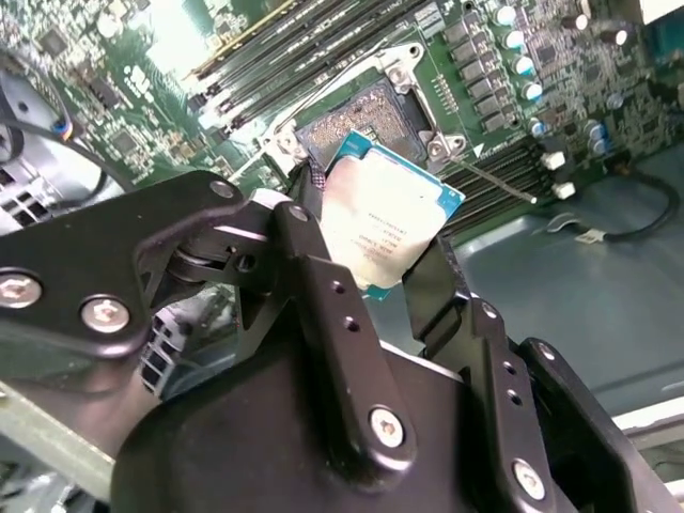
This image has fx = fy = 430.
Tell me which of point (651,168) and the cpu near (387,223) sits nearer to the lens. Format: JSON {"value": "cpu near (387,223)"}
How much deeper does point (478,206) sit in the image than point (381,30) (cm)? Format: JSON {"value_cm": 4.8}
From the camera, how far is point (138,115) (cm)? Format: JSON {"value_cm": 24.2}
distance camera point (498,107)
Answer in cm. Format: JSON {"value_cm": 22.9}
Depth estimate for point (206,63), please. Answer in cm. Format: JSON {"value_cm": 22.3}
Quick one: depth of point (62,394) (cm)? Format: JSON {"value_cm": 6.0}
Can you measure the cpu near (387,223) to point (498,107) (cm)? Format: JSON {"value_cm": 12.5}
